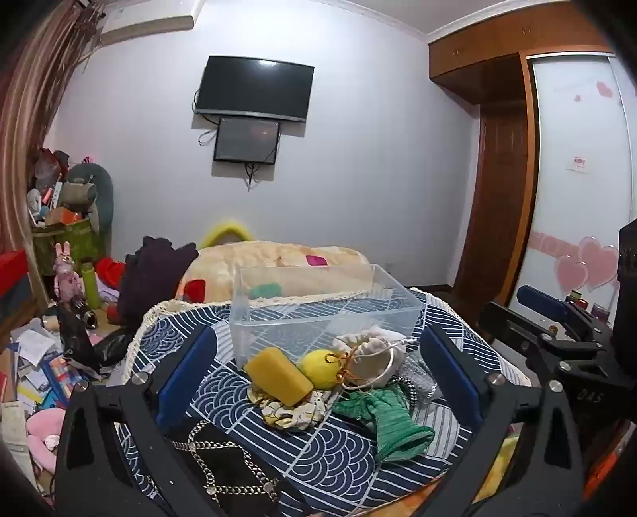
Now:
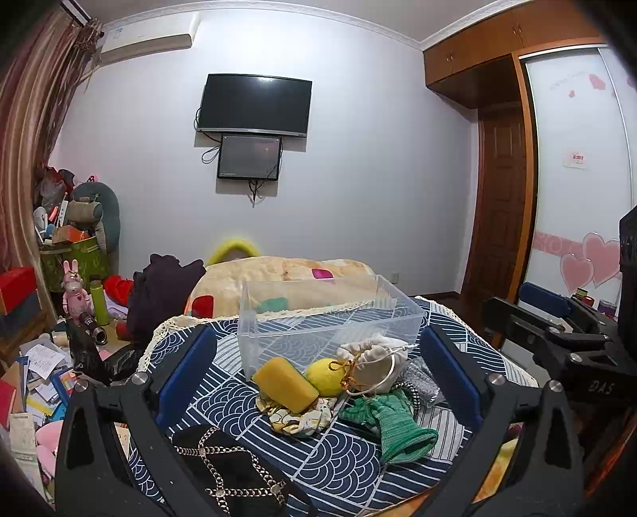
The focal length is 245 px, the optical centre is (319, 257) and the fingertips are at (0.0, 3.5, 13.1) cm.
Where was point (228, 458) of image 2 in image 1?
[219, 454]
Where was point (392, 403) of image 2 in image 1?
[388, 398]
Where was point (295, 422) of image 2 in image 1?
[288, 416]
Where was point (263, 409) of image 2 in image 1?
[255, 401]
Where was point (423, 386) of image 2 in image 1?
[419, 381]
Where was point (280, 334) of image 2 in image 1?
[274, 323]
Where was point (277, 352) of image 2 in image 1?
[270, 341]
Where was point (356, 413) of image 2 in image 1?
[352, 407]
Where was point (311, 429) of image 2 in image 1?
[305, 423]
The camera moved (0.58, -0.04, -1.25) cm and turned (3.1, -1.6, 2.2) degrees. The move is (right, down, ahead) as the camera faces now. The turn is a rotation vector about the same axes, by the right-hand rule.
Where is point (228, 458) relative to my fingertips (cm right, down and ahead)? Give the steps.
In image 1: (219, 454)
Lens distortion: noticeable, but triangulation still works here
With the camera's turn undone = (219, 454) rotated by (-3.1, 1.6, -2.2) degrees = (231, 478)
Parallax in y = 478 - 458 = 20 px
Pixels from centre = 478 - 257 = 221 px
Depth = (focal length × move down - pixels from centre × move ahead) / parallax = (245 × (-0.04) - 221 × (-1.25)) / 20 = (-9.8 - (-276.25)) / 20 = 266.45 / 20 = 13.3 cm
Right of the camera ≈ -7.1 cm
Down from the camera ≈ 15.7 cm
Offset = (right, down, depth) - fingertips = (-7.1, 15.7, 13.3) - (0.0, 3.5, 13.1) = (-7.1, 12.2, 0.2) cm
Is that point where the fingertips would close? no
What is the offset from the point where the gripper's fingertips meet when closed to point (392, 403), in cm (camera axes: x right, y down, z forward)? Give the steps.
In image 1: (388, 398)
Lens distortion: too large to triangulate
Depth by eye ≈ 21.3 cm
Right of the camera ≈ 7.6 cm
Down from the camera ≈ 15.2 cm
Offset = (right, down, depth) - fingertips = (7.6, 15.2, 21.3) - (0.0, 3.5, 13.1) = (7.6, 11.7, 8.2) cm
Is that point where the fingertips would close? no
